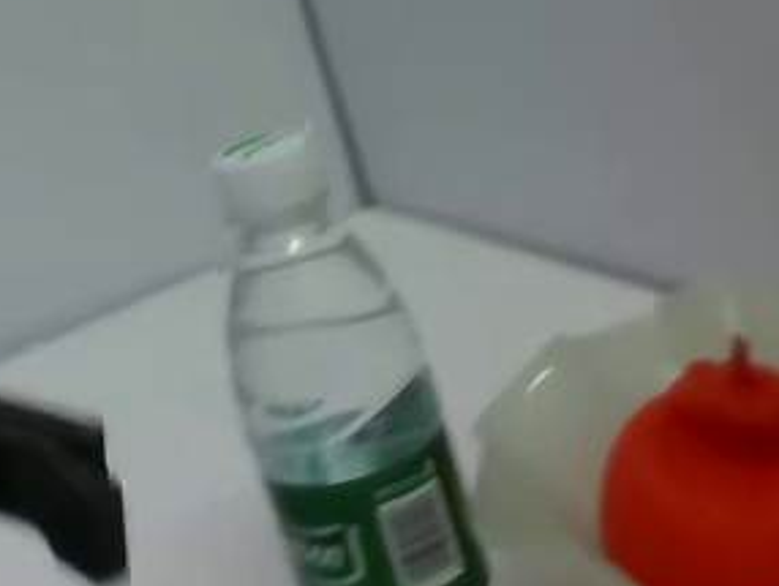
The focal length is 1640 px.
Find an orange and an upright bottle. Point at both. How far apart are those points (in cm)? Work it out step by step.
Orange: at (755, 483), depth ≈ 46.6 cm
Upright bottle: at (341, 437), depth ≈ 47.4 cm
Difference across the image ≈ 11.5 cm
Depth difference = 47.4 - 46.6 = 0.8 cm
Total distance = √(difference across the image² + depth difference²) = √(11.5² + 0.8²) = 11.5 cm
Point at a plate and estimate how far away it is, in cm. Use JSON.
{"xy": [567, 412], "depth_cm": 55.2}
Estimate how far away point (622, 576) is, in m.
0.45
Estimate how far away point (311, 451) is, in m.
0.48
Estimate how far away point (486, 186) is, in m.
0.84
